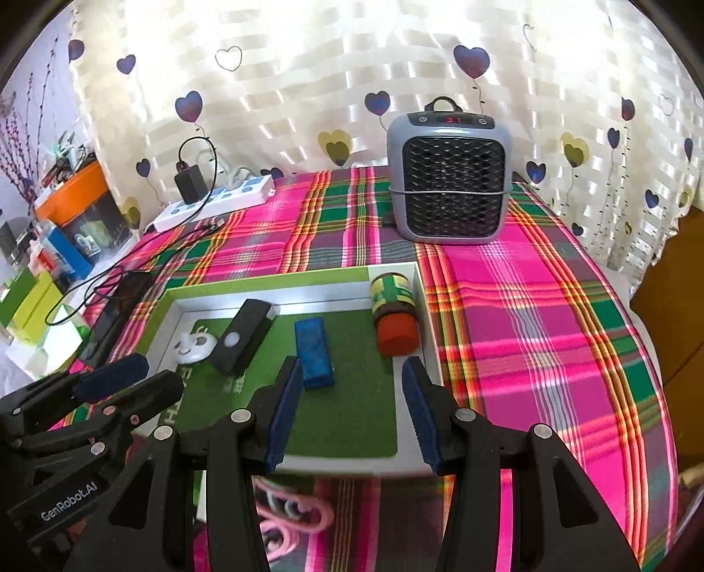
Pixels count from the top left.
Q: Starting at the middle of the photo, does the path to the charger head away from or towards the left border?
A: towards
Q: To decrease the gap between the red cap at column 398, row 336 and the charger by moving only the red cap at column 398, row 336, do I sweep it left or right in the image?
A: left
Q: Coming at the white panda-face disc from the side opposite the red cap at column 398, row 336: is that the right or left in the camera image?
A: left
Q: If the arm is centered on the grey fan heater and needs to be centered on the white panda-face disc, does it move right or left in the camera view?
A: left
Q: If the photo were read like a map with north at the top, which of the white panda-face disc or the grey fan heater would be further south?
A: the white panda-face disc
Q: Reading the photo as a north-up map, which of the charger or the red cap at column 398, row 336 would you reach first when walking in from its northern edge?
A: the charger
